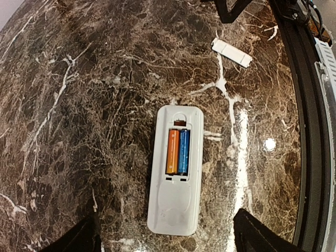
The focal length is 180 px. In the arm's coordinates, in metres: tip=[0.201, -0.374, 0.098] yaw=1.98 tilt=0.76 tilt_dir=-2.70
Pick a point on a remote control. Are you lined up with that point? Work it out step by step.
Remote control: at (173, 209)
Where the gripper would land, going straight down: (170, 209)
Offset right in the picture ≈ 0.003 m
Offset up in the picture ≈ 0.000 m
Picture right, in the arm's axes = (cos(yaw), sin(yaw)) = (cos(1.98), sin(1.98)) = (-0.398, 0.917)
Picture up, in the arm's axes = (-sin(yaw), cos(yaw)) = (-0.917, -0.398)
Move = offset right × picture right + offset up × picture up = 0.003 × (-0.398, 0.917) + 0.000 × (-0.917, -0.398) = (-0.001, 0.003) m
Goal = tip + move = (0.201, -0.374) + (-0.001, 0.003) = (0.200, -0.371) m
Length of the move = √((-0.001)² + 0.003²) = 0.003 m
Lined up (within 0.02 m)? 0.003 < 0.02, so yes
